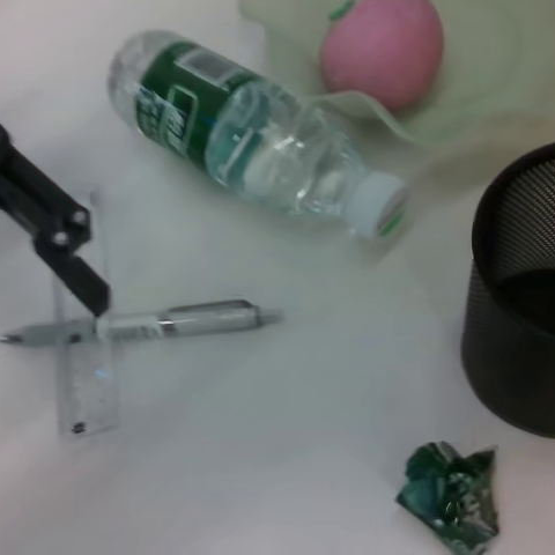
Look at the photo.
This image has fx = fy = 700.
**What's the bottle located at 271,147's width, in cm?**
Roughly 5.6 centimetres

